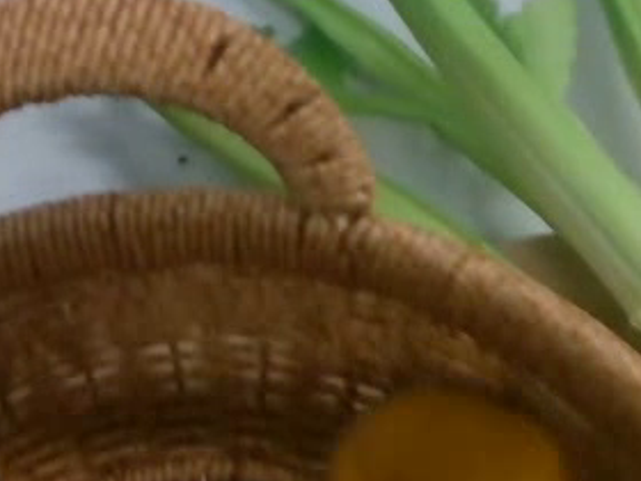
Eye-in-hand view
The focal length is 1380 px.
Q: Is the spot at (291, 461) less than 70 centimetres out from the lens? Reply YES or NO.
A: YES
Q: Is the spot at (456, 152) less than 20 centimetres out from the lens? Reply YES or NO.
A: NO
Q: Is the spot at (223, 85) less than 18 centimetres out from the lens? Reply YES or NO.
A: NO
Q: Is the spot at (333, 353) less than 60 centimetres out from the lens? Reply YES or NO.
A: YES
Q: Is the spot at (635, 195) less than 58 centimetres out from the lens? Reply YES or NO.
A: YES
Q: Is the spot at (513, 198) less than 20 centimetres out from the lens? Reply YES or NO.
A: NO
